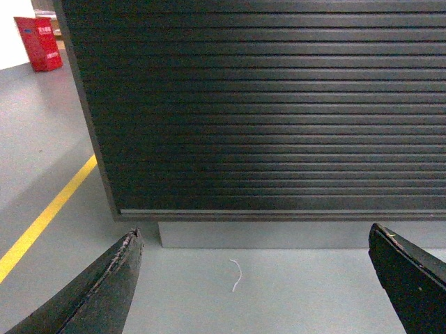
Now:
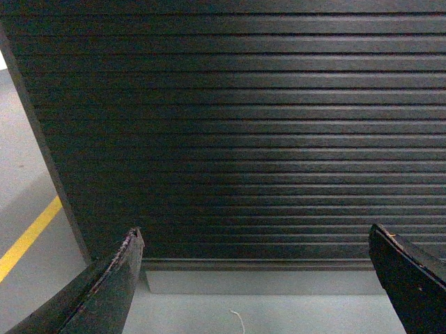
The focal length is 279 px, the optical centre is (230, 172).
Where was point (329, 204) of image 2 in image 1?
[310, 163]
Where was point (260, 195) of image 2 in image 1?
[255, 155]
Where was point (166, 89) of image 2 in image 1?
[185, 68]
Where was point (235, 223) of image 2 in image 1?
[236, 178]
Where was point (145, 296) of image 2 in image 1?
[157, 252]
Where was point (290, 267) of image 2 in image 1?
[280, 219]
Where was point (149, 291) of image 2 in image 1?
[161, 246]
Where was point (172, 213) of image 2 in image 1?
[185, 170]
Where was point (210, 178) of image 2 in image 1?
[217, 140]
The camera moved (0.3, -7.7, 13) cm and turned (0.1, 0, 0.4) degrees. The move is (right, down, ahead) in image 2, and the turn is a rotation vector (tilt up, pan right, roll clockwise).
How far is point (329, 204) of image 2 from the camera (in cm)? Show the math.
Same point in image 1: (310, 163)
Lens distortion: small
With the camera's turn undone = (310, 163) rotated by (-0.1, 0, -0.4) degrees = (310, 163)
Shift in y = 163 - 204 = -41 px
Pixels from centre = 163 - 172 = -9 px
Depth = (focal length · move down - pixels from centre · move ahead) / shift = (279 · (-7.7) - (-9) · 13) / (-41) = (-2148.3 - (-117)) / (-41) = -2031.3 / (-41) = 49.5 cm
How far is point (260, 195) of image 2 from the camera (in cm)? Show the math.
Same point in image 1: (255, 155)
Lens distortion: small
With the camera's turn undone = (255, 155) rotated by (-0.1, 0, -0.4) degrees = (255, 155)
Shift in y = 155 - 195 = -40 px
Pixels from centre = 155 - 172 = -17 px
Depth = (focal length · move down - pixels from centre · move ahead) / shift = (279 · (-7.7) - (-17) · 13) / (-40) = (-2148.3 - (-221)) / (-40) = -1927.3 / (-40) = 48.2 cm
